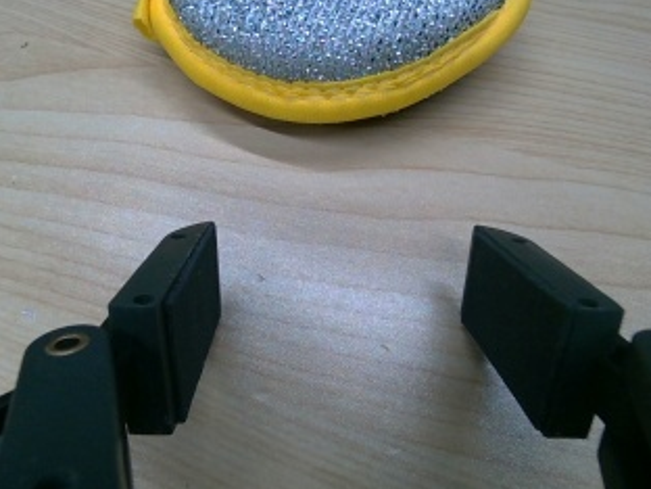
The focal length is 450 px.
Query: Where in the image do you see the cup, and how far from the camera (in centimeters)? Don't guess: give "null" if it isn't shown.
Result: null
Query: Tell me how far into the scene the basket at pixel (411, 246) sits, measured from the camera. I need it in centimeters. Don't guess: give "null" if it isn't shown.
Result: null
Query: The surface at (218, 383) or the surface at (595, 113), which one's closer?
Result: That would be the surface at (218, 383).
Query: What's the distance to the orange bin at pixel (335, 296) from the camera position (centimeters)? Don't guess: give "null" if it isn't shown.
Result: null
